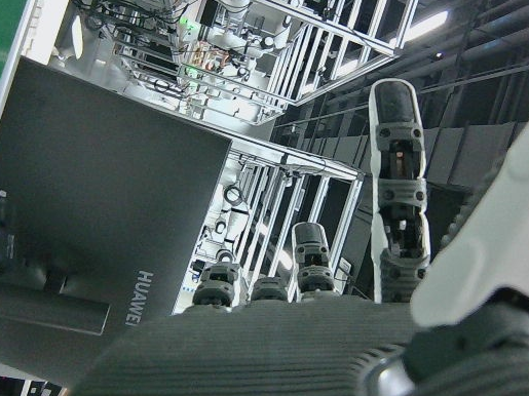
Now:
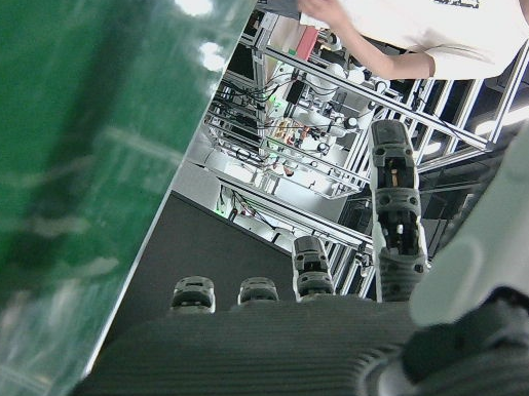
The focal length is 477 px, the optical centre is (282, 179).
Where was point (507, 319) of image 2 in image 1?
on the gripper
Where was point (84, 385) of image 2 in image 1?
on the gripper
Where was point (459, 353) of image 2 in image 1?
on the gripper
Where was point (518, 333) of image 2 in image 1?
on the gripper
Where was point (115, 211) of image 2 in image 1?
out of view
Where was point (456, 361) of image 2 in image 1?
on the gripper
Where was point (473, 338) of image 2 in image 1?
on the gripper
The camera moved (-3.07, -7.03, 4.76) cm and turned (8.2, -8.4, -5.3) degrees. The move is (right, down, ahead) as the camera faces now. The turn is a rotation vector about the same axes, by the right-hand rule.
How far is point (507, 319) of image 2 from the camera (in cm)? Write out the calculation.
In image 1: it moves with the camera, so can't triangulate
Depth by eye ≈ 6.7 cm
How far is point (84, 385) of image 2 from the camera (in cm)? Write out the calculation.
In image 1: it moves with the camera, so can't triangulate
Depth by eye ≈ 8.2 cm
